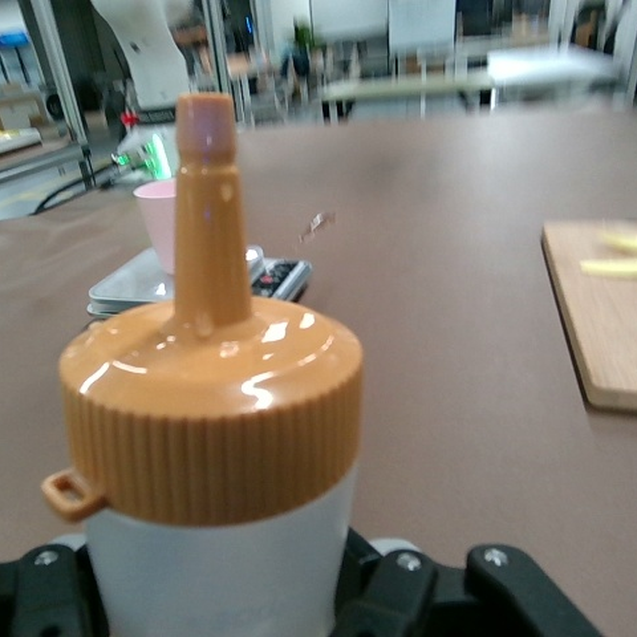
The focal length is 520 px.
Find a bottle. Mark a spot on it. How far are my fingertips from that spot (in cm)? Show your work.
Where the fingertips would meet: at (242, 507), depth ~ 16.4 cm
Bottle: at (212, 401), depth ~ 7.7 cm
Ahead = object depth - fingertip depth = 7.7 - 16.4 = -8.7 cm
Right of the fingertips ~ 0.1 cm
Down from the fingertips ~ -4.8 cm
Total distance = sqrt(ahead**2 + right**2 + down**2) = sqrt((-8.7)**2 + 0.1**2 + (-4.8)**2) = 9.9 cm
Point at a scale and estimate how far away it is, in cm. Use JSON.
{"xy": [138, 284], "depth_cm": 50.9}
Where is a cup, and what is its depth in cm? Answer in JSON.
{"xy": [157, 195], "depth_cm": 50.0}
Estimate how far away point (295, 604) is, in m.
0.095
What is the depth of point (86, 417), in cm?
8.1
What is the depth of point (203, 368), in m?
0.083
